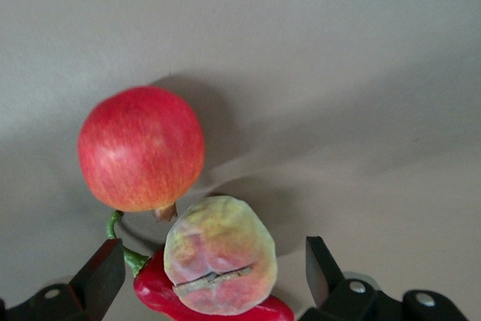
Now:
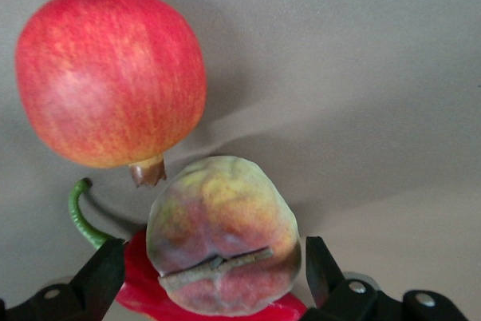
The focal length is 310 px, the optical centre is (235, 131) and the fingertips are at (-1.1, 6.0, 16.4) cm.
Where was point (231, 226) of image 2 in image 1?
[220, 252]
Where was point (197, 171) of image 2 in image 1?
[198, 211]
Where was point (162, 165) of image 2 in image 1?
[174, 206]
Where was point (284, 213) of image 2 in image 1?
[261, 241]
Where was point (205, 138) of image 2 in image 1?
[207, 181]
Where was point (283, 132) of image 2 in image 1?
[267, 175]
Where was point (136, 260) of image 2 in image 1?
[157, 274]
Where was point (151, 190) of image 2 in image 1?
[167, 224]
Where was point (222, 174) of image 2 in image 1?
[216, 214]
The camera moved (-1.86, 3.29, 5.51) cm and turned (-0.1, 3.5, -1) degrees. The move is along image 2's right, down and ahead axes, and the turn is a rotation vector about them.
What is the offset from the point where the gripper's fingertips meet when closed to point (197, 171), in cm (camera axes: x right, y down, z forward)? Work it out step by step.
Match in image 1: (198, 211)
Lens distortion: small
Without the rotation = (198, 211) rotated by (0.1, -3.5, 1) degrees = (177, 210)
Parallax in y = 210 - 171 = 39 px
Pixels from centre = 210 - 131 = 79 px
Depth = (focal length * move down - pixels from centre * move ahead) / parallax = (310 * 3.29 - 79 * 5.51) / 39 = (1019.9 - 435.29) / 39 = 584.61 / 39 = 15.0 cm
Right of the camera = (x - centre x) * depth / focal length = (197 - 235) * 15.0 / 310 = -1.8 cm
Down from the camera = (y - centre y) * depth / focal length = (171 - 131) * 15.0 / 310 = 1.9 cm
From the fingertips = (right, down, depth) - fingertips = (-1.8, 1.9, 15.0) - (-1.1, 6.0, 16.4) = (-0.7, -4.1, -1.4) cm
If I closed now, would that point be between the fingertips? no
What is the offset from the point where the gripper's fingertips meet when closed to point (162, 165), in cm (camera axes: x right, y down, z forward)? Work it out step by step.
Match in image 1: (174, 206)
Lens distortion: small
Without the rotation = (174, 206) rotated by (0.1, -3.5, 1) degrees = (153, 205)
Parallax in y = 205 - 165 = 40 px
Pixels from centre = 205 - 131 = 74 px
Depth = (focal length * move down - pixels from centre * move ahead) / parallax = (310 * 3.29 - 74 * 5.51) / 40 = (1019.9 - 407.74) / 40 = 612.16 / 40 = 15.3 cm
Right of the camera = (x - centre x) * depth / focal length = (162 - 235) * 15.3 / 310 = -3.6 cm
Down from the camera = (y - centre y) * depth / focal length = (165 - 131) * 15.3 / 310 = 1.7 cm
From the fingertips = (right, down, depth) - fingertips = (-3.6, 1.7, 15.3) - (-1.1, 6.0, 16.4) = (-2.5, -4.3, -1.1) cm
If I closed now, would that point be between the fingertips? no
